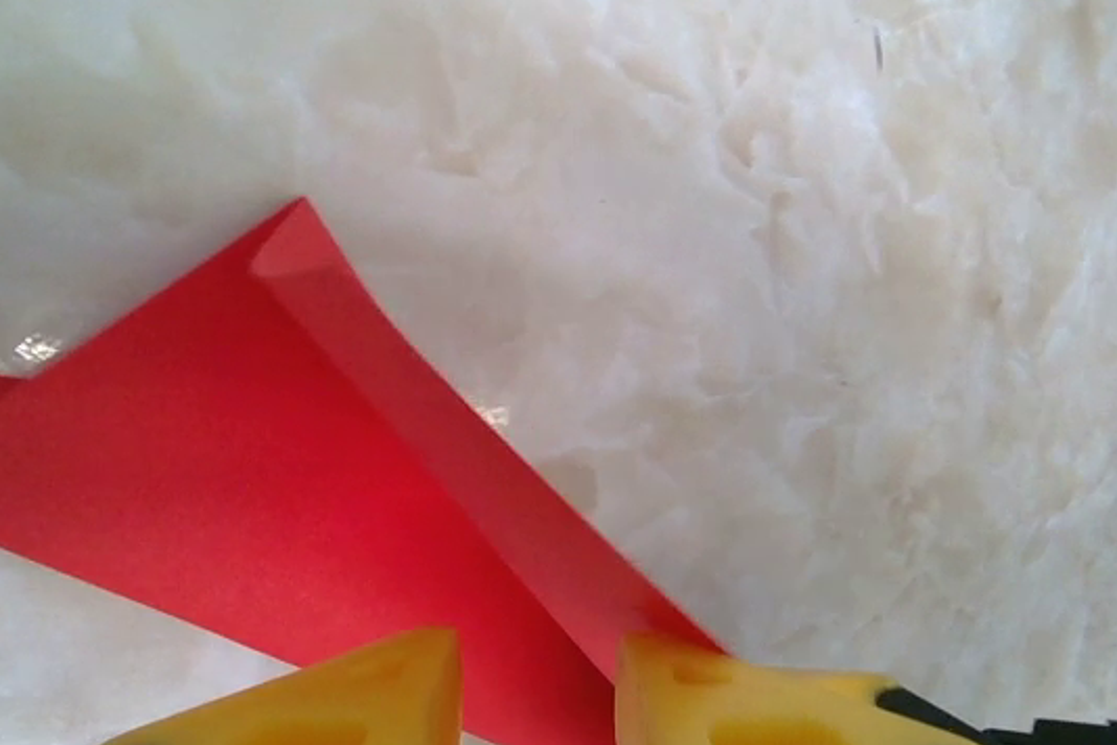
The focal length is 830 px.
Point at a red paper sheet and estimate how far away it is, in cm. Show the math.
Location: (247, 461)
Endpoints: (246, 644), (379, 310)
Apparent size = √((379 - 246)² + (644 - 310)²) = 360 px
Physical size ≈ 6.4 cm
Distance = focal length · physical size / apparent size = 830 · 6.4 / 360 = 14.8 cm
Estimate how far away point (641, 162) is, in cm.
19.1
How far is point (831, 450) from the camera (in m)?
0.249
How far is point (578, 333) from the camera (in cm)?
18.4
